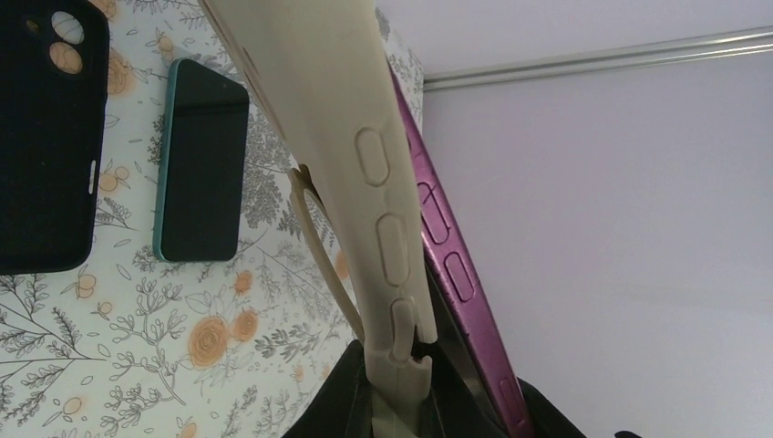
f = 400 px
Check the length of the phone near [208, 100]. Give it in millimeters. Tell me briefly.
Tip to tip, the phone near [208, 100] measures about 145 mm.

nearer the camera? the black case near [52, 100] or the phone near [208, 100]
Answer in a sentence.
Checking the black case near [52, 100] against the phone near [208, 100], the one with less depth is the black case.

